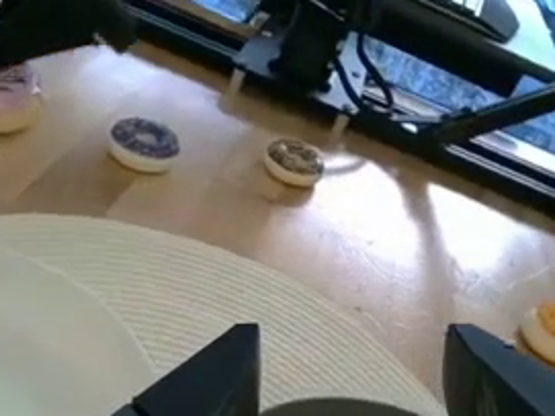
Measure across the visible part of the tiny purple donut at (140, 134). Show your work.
Real size ≈ 4.6 cm
Edge pixels: (111, 129), (178, 146)
Apparent size = √((178 − 111)² + (146 − 129)²) = 69 px
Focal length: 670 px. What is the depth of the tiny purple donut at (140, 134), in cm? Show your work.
Distance = focal length × real size ÷ apparent size = 670 × 4.6 ÷ 69 = 44.7 cm
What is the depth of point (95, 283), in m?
0.340
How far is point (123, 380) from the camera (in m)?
0.279
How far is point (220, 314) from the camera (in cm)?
35.6
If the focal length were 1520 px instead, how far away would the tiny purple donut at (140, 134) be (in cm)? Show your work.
Distance = focal length × real size ÷ apparent size = 1520 × 4.6 ÷ 69 = 101.3 cm
